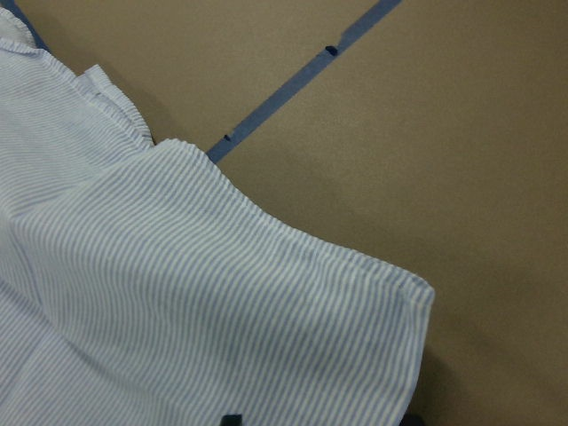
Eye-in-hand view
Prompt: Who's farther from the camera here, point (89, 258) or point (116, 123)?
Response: Point (116, 123)

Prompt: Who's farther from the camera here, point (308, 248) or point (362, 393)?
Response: Point (308, 248)

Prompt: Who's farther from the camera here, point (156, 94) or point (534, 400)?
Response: Point (156, 94)

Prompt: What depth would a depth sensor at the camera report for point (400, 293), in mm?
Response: 143 millimeters

